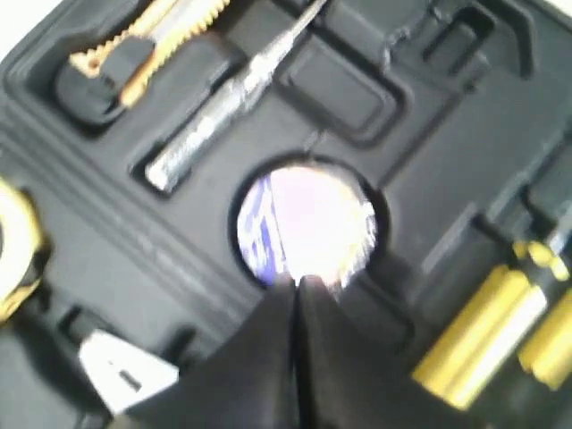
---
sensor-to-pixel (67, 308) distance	160mm.
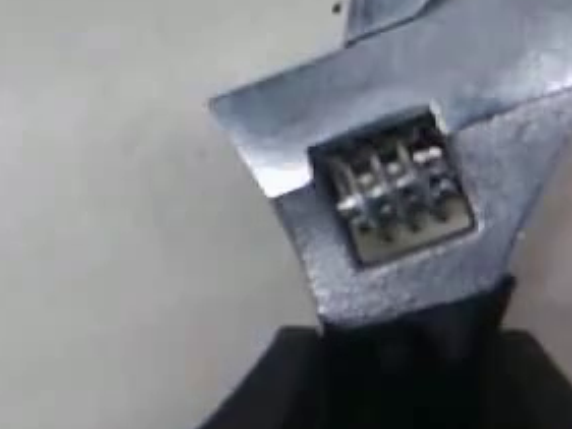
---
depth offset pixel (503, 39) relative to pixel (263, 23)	-24mm.
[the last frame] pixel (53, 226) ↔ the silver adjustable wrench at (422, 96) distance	61mm.
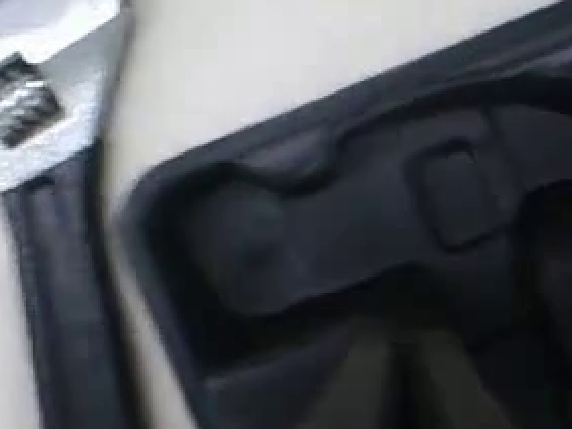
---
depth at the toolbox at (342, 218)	201mm.
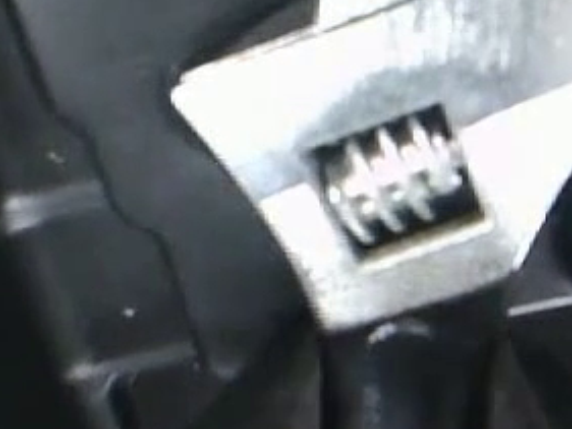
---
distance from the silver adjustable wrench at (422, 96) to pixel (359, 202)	15mm.
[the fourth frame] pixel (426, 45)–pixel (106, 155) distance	40mm.
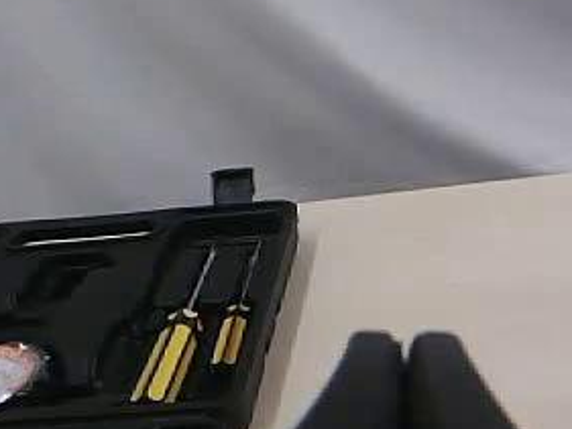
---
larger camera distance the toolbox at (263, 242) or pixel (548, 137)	Pixel (548, 137).
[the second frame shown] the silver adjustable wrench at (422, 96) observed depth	113mm.
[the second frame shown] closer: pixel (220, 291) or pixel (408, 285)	Pixel (408, 285).
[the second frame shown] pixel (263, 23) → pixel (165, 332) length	46mm.
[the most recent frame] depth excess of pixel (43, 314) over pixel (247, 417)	103mm.
